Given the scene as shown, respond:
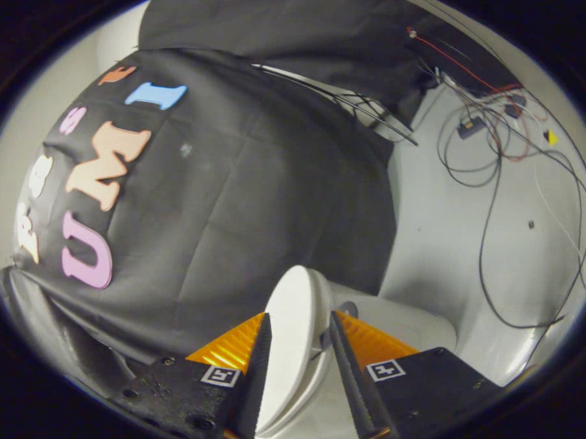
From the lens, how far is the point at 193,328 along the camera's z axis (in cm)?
54.2

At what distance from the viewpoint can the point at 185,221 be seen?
0.57 m

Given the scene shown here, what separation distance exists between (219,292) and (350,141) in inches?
29.11

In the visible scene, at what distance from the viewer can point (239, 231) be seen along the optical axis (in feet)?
1.94

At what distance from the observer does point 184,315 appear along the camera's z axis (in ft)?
1.78

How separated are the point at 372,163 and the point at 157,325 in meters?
1.03

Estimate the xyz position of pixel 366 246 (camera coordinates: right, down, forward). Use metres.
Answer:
(0.225, 0.093, 0.608)

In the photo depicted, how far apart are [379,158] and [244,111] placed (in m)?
0.55

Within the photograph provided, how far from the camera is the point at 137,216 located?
546 millimetres

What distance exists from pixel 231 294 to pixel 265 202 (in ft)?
1.10

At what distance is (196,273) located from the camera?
562mm

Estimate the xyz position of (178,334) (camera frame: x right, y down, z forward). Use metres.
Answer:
(-0.400, 0.453, 0.529)

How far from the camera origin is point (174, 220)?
569mm

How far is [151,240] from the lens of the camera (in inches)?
21.69

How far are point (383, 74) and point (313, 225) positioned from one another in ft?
2.67

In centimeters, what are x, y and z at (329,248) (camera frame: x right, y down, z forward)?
(11.0, 10.0, 61.4)

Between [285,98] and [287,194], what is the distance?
1.492 ft

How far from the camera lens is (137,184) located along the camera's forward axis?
0.55 meters
